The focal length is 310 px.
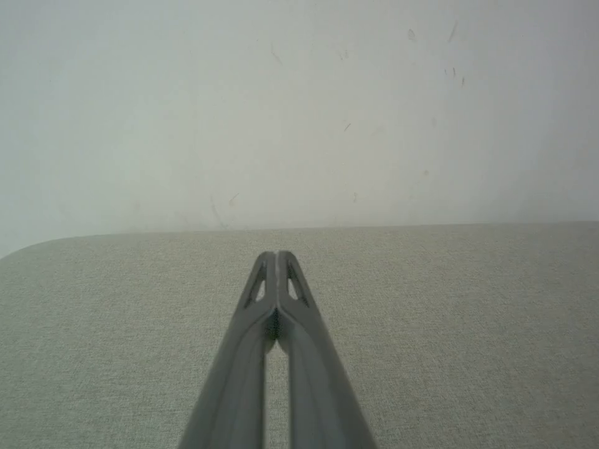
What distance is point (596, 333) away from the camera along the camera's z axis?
269mm

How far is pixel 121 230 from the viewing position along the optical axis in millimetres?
582

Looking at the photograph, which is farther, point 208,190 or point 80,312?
point 208,190

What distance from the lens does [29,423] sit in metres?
0.196

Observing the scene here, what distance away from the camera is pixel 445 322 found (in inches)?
10.90

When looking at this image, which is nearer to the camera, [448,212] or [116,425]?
[116,425]

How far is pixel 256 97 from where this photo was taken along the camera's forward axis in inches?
19.06

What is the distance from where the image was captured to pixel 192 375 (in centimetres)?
22.7

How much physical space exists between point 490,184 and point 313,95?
0.385 metres

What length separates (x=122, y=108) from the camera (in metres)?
0.472

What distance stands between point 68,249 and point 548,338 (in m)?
0.541

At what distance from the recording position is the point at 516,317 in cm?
28.5

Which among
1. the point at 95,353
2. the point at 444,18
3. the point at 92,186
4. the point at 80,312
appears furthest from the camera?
the point at 92,186

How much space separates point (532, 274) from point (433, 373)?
20.3cm

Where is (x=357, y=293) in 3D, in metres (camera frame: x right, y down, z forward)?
(0.056, 0.068, 0.310)

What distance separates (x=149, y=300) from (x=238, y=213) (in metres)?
0.303

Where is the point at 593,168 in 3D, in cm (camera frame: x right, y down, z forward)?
(57.5, -10.9, 60.3)

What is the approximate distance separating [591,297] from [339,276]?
25.5 centimetres

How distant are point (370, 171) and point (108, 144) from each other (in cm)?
45.6

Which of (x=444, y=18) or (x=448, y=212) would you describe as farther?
(x=448, y=212)

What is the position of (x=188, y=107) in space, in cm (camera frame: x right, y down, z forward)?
(-17.8, -18.7, 48.1)

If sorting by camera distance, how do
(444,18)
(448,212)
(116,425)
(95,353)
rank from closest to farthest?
(116,425) → (95,353) → (444,18) → (448,212)

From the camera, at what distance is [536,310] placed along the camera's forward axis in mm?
293
